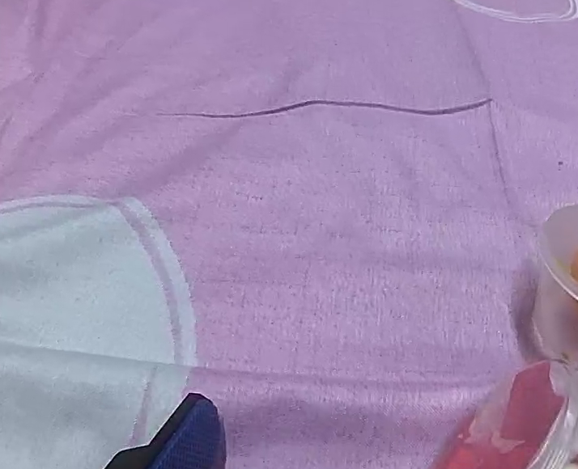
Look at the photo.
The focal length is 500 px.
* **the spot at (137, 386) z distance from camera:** 13.8 centimeters.
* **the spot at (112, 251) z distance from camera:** 16.9 centimeters.
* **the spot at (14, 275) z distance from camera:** 16.3 centimeters.
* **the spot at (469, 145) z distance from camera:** 20.1 centimeters.
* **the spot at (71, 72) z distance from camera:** 25.0 centimeters.
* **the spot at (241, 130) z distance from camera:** 20.9 centimeters.
